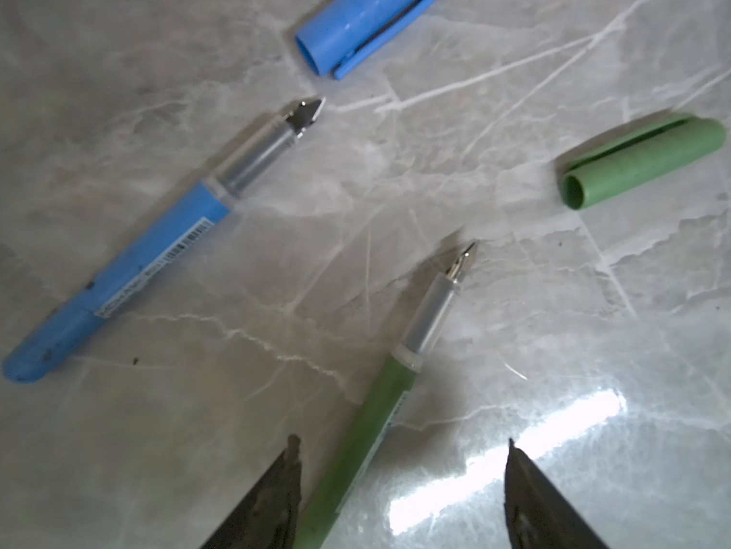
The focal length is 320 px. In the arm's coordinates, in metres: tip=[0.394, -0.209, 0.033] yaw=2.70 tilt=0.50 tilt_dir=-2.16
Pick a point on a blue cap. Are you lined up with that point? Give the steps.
Blue cap: pixel (357, 29)
Where the gripper would land: (398, 439)
Error right in the picture ≈ -0.012 m
Error up in the picture ≈ 0.126 m
Picture right, in the arm's axes = (cos(yaw), sin(yaw)) = (cos(2.70), sin(2.70)) = (-0.904, 0.427)
Picture up, in the arm's axes = (-sin(yaw), cos(yaw)) = (-0.427, -0.904)
Move = error right × picture right + error up × picture up = -0.012 × (-0.904, 0.427) + 0.126 × (-0.427, -0.904) = (-0.043, -0.119) m
Target = tip + move = (0.394, -0.209) + (-0.043, -0.119) = (0.351, -0.328) m
Length of the move = √((-0.043)² + (-0.119)²) = 0.127 m
Lined up (within 0.02 m)? 0.127 ≥ 0.02, so no
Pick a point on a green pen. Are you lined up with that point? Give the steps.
Green pen: pixel (392, 381)
Where the gripper would land: (398, 439)
Error right in the picture ≈ -0.002 m
Error up in the picture ≈ 0.021 m
Picture right, in the arm's axes = (cos(yaw), sin(yaw)) = (cos(2.70), sin(2.70)) = (-0.904, 0.427)
Picture up, in the arm's axes = (-sin(yaw), cos(yaw)) = (-0.427, -0.904)
Move = error right × picture right + error up × picture up = -0.002 × (-0.904, 0.427) + 0.021 × (-0.427, -0.904) = (-0.007, -0.020) m
Target = tip + move = (0.394, -0.209) + (-0.007, -0.020) = (0.387, -0.229) m
Length of the move = √((-0.007)² + (-0.020)²) = 0.021 m
Lined up (within 0.02 m)? 0.021 ≥ 0.02, so no
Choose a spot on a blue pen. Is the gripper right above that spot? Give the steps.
Blue pen: pixel (116, 279)
Where the gripper would land: (398, 439)
Error right in the picture ≈ -0.085 m
Error up in the picture ≈ 0.053 m
Picture right, in the arm's axes = (cos(yaw), sin(yaw)) = (cos(2.70), sin(2.70)) = (-0.904, 0.427)
Picture up, in the arm's axes = (-sin(yaw), cos(yaw)) = (-0.427, -0.904)
Move = error right × picture right + error up × picture up = -0.085 × (-0.904, 0.427) + 0.053 × (-0.427, -0.904) = (0.054, -0.084) m
Target = tip + move = (0.394, -0.209) + (0.054, -0.084) = (0.448, -0.293) m
Length of the move = √(0.054² + (-0.084)²) = 0.100 m
Lined up (within 0.02 m)? 0.100 ≥ 0.02, so no
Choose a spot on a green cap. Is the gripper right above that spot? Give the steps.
Green cap: pixel (643, 164)
Where the gripper would land: (398, 439)
Error right in the picture ≈ 0.085 m
Error up in the picture ≈ 0.089 m
Picture right, in the arm's axes = (cos(yaw), sin(yaw)) = (cos(2.70), sin(2.70)) = (-0.904, 0.427)
Picture up, in the arm's axes = (-sin(yaw), cos(yaw)) = (-0.427, -0.904)
Move = error right × picture right + error up × picture up = 0.085 × (-0.904, 0.427) + 0.089 × (-0.427, -0.904) = (-0.115, -0.044) m
Target = tip + move = (0.394, -0.209) + (-0.115, -0.044) = (0.279, -0.253) m
Length of the move = √((-0.115)² + (-0.044)²) = 0.123 m
Lined up (within 0.02 m)? 0.123 ≥ 0.02, so no
